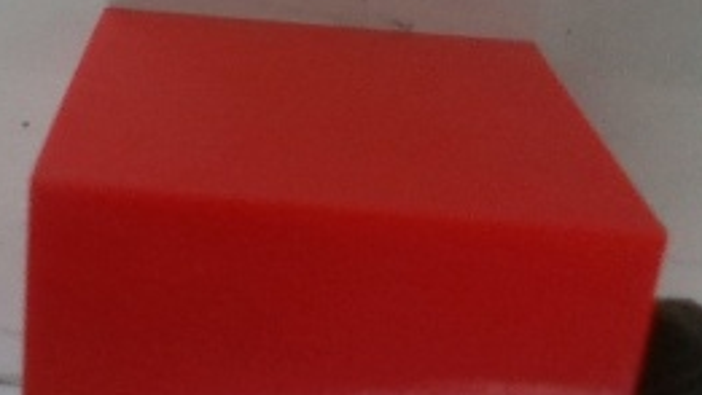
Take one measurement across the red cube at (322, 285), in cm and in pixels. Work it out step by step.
Real size ≈ 5.3 cm
Opposite edges: (29, 276), (652, 297)
Apparent size = √((652 − 29)² + (297 − 276)²) = 623 px
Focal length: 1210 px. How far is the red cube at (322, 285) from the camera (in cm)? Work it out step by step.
Distance = focal length × real size ÷ apparent size = 1210 × 5.3 ÷ 623 = 10.3 cm
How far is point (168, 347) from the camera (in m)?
0.106
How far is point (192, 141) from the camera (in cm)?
11.2
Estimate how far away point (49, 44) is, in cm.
15.3
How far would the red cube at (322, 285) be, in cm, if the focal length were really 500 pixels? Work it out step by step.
Distance = focal length × real size ÷ apparent size = 500 × 5.3 ÷ 623 = 4.3 cm
